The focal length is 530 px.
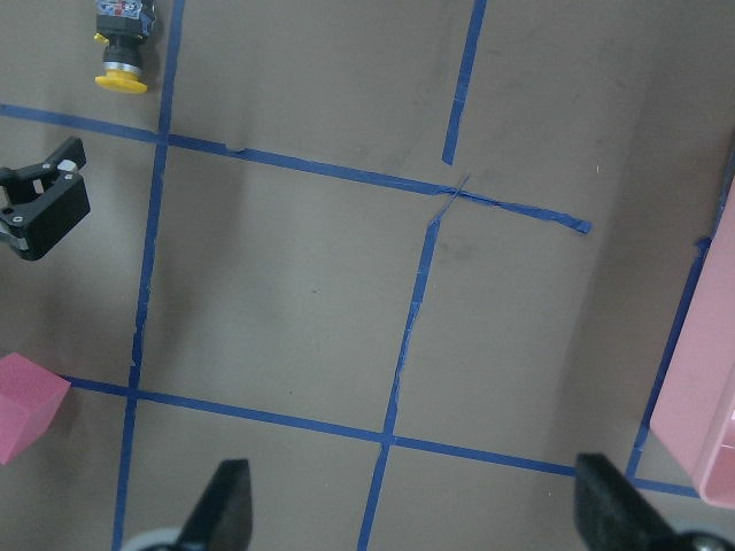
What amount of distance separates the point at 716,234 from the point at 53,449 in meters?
0.641

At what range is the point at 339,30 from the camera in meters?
0.435

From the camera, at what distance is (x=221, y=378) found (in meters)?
0.496

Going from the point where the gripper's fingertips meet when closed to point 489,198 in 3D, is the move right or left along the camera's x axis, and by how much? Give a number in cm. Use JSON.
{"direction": "right", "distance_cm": 9.2}

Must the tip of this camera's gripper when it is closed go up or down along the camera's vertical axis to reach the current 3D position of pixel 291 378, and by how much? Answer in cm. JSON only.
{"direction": "down", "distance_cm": 3.6}

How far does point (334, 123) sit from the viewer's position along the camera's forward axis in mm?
450

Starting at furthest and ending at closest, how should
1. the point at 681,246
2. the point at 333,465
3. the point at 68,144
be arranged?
the point at 333,465 → the point at 681,246 → the point at 68,144

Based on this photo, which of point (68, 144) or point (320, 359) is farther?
point (320, 359)

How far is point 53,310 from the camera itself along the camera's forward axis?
0.486 m

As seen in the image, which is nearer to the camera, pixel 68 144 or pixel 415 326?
pixel 68 144

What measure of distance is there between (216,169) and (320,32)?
0.470ft

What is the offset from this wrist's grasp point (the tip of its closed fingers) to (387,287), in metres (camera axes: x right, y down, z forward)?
(0.004, -0.049, 0.316)

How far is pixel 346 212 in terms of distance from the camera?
0.464 m

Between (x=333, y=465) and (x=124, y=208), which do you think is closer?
(x=124, y=208)

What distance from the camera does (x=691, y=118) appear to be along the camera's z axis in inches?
17.50

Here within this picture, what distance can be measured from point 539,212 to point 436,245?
0.302 feet

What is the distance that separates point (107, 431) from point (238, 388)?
5.33 inches

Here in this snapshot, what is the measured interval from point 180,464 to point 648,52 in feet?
1.820

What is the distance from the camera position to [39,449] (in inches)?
20.20

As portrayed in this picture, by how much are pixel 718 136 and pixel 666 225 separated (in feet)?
0.275

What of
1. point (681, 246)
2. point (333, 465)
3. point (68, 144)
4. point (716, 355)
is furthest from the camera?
point (333, 465)

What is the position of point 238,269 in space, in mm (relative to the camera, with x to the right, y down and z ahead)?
(-116, -7, 475)

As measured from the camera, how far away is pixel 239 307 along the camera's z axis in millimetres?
482

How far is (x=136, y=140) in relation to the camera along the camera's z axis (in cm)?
45.6

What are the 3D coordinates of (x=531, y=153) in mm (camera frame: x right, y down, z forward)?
(137, -105, 452)

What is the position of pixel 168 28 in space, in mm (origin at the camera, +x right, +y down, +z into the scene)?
(-165, -206, 438)

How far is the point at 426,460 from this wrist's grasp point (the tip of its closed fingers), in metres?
0.370
